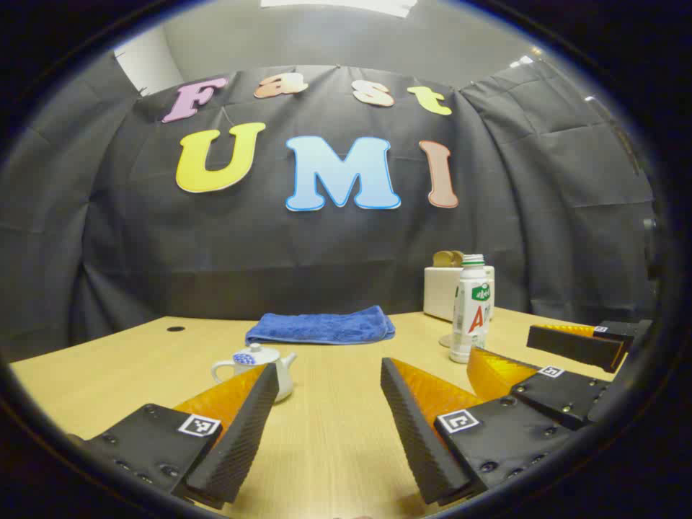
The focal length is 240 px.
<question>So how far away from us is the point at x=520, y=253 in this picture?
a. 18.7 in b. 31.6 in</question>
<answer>b</answer>
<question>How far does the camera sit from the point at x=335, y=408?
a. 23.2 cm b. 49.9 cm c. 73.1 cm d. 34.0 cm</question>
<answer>a</answer>
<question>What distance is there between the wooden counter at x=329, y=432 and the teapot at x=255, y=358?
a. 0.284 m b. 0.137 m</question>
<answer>b</answer>
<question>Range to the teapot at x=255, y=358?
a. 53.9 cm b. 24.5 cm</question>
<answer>b</answer>
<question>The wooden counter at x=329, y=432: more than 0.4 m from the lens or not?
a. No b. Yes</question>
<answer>a</answer>
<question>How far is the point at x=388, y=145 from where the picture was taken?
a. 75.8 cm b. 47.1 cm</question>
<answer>a</answer>
